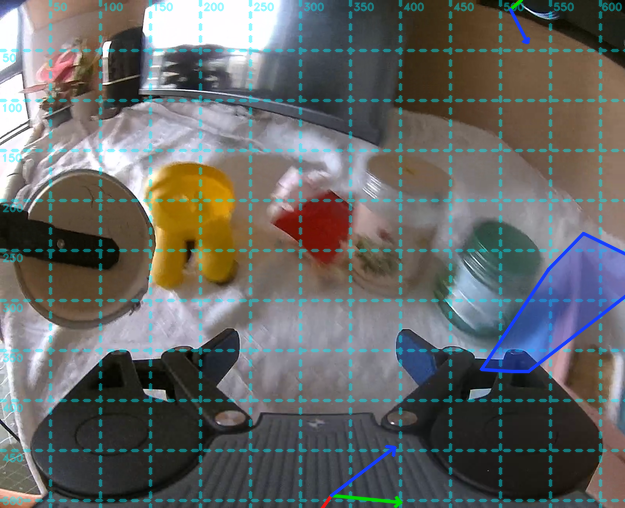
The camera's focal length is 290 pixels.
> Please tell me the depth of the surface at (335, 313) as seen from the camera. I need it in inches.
~9 inches
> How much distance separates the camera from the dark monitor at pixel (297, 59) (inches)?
~12 inches
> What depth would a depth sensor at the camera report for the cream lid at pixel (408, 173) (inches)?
~8 inches
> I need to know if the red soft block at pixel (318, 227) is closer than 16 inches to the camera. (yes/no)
Yes
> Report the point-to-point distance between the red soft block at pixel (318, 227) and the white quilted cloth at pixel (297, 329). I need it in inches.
~4 inches
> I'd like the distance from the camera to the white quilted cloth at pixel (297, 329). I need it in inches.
~8 inches
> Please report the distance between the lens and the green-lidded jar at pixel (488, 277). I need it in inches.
~7 inches
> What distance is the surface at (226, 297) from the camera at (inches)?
~9 inches
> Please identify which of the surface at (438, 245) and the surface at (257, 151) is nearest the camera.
The surface at (438, 245)
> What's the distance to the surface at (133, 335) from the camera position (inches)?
~7 inches
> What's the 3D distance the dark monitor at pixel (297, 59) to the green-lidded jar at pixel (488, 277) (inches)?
~13 inches
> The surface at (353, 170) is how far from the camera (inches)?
~14 inches
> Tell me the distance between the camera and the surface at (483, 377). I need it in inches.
~3 inches
